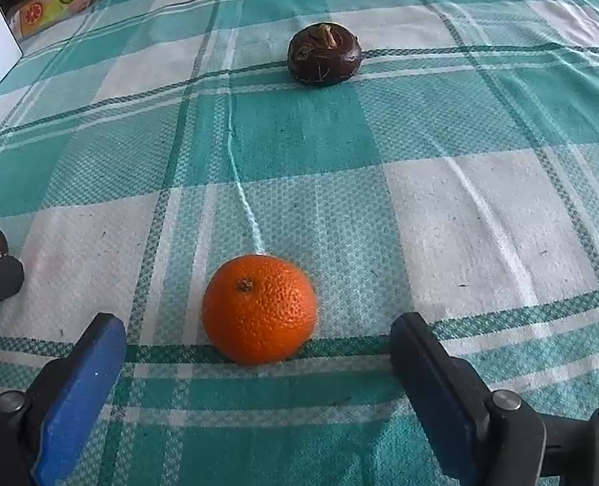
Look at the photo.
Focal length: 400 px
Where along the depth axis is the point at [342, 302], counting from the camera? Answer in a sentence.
Its depth is about 13.6 centimeters.
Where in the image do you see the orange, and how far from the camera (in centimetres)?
[260, 308], 11.4 centimeters
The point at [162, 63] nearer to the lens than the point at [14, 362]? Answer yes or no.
No.
